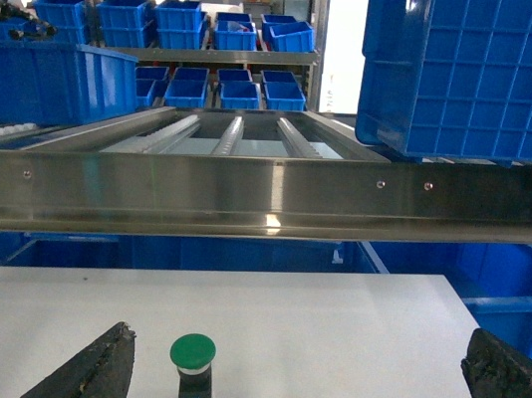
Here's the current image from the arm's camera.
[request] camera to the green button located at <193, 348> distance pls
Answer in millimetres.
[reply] ~335 mm
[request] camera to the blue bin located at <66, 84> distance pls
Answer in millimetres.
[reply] ~880 mm
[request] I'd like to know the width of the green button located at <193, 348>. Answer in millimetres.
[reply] ~37 mm
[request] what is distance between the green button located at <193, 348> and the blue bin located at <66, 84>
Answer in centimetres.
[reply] ~79.8 cm
